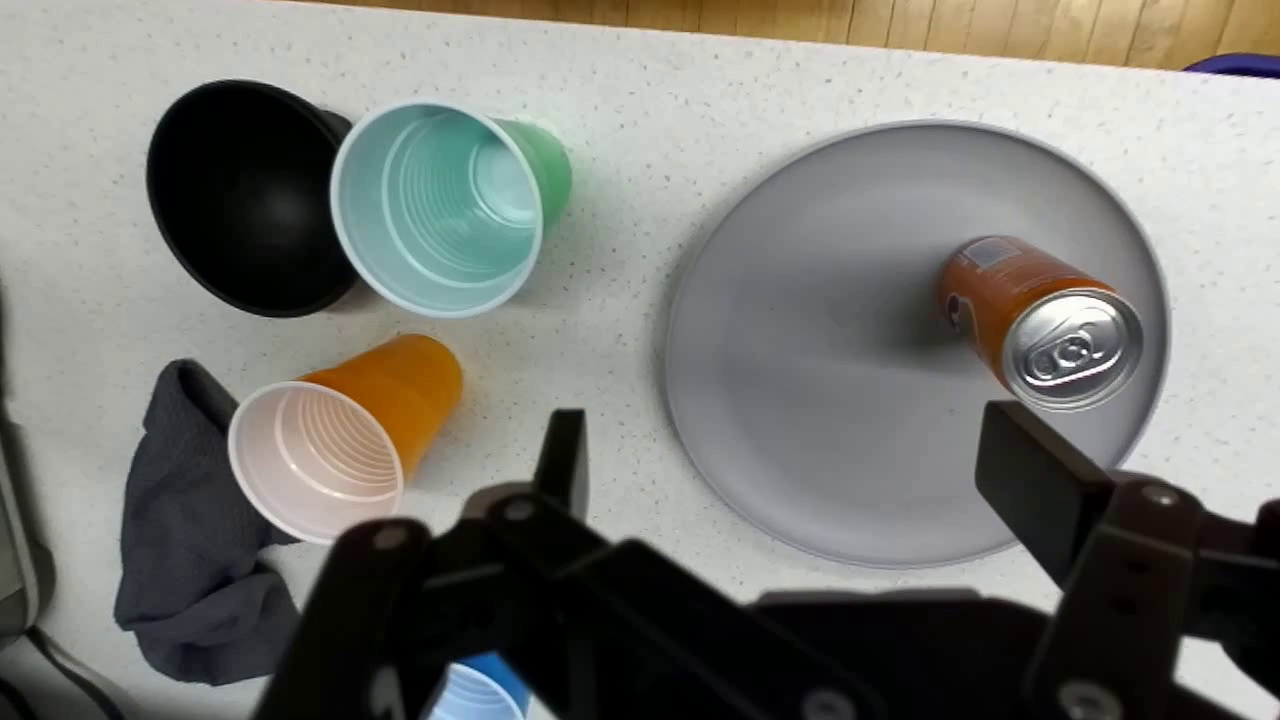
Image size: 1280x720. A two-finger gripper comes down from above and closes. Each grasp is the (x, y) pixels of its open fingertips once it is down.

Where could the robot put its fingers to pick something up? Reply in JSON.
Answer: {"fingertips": [[972, 386], [1119, 263]]}

